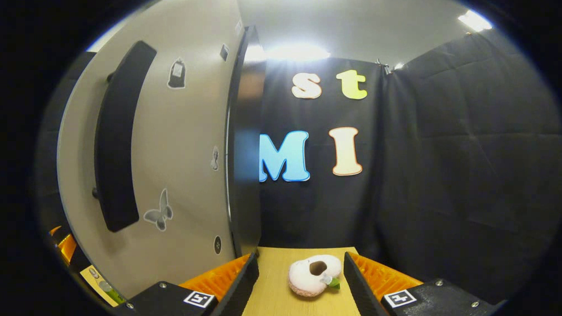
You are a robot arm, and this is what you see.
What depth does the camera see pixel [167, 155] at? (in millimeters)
172 mm
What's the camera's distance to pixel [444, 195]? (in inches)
18.2 in
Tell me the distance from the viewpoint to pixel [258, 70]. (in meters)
0.573 m
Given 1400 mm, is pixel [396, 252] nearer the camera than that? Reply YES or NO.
YES
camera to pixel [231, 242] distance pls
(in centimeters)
36.3 cm
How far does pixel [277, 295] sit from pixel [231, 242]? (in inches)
10.8 in
